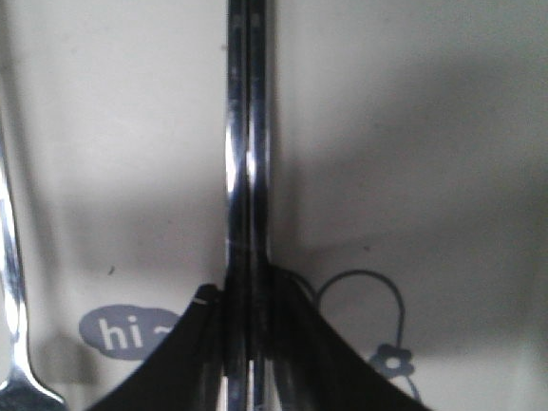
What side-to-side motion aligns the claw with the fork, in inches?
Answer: left 2.4
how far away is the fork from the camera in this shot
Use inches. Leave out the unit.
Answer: 4.9
